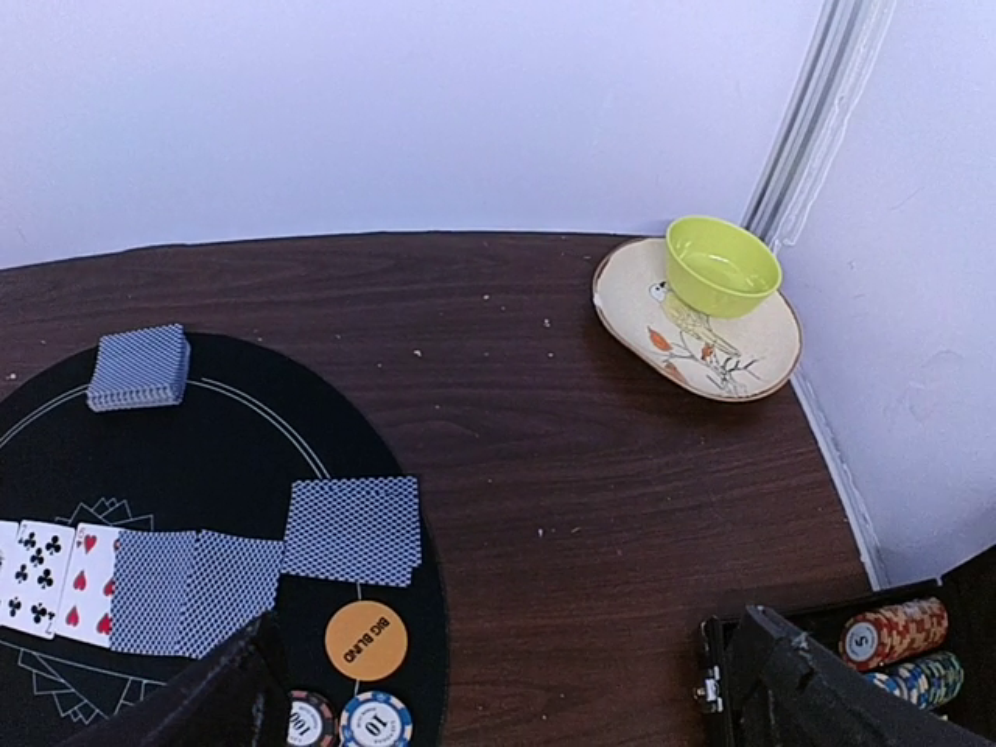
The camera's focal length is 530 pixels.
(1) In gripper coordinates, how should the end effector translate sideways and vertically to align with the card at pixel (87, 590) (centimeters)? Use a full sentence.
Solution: In the gripper's frame, pointing the fingers straight at the card at pixel (87, 590) calls for a shift of 28.4 cm left and 15.3 cm down.
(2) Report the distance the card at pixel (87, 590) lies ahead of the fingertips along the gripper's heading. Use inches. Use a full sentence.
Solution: Ignoring sideways offset, the card at pixel (87, 590) is ahead of the fingertips along the approach axis by 4.4 in.
